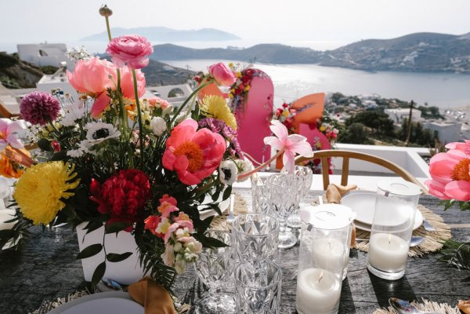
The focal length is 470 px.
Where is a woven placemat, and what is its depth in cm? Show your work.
Location: (428, 235)
Endpoints: (354, 245), (450, 231)
Size in the image = sqrt((450 - 354)^2 + (245 - 231)^2) = 97 px
Real size: about 22.5 cm
Depth = focal length * real size / size in the image = 470 * 22.5 / 97 = 109.0 cm
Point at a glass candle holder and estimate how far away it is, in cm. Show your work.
Location: (392, 228)
Endpoints: (384, 278), (400, 179)
Size in the image = sqrt((400 - 384)^2 + (278 - 179)^2) = 100 px
Real size: about 20.4 cm
Depth = focal length * real size / size in the image = 470 * 20.4 / 100 = 95.9 cm
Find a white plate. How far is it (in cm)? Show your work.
Location: (368, 209)
Endpoints: (341, 200), (421, 224)
Size in the image = sqrt((421 - 341)^2 + (224 - 200)^2) = 84 px
Real size: about 21.5 cm
Depth = focal length * real size / size in the image = 470 * 21.5 / 84 = 120.3 cm
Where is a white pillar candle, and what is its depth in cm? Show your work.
Location: (388, 252)
Endpoints: (369, 241), (406, 263)
Size in the image = sqrt((406 - 369)^2 + (263 - 241)^2) = 43 px
Real size: about 8.7 cm
Depth = focal length * real size / size in the image = 470 * 8.7 / 43 = 95.1 cm
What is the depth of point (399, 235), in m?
0.963
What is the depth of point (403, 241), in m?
0.951
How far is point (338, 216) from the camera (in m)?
0.839
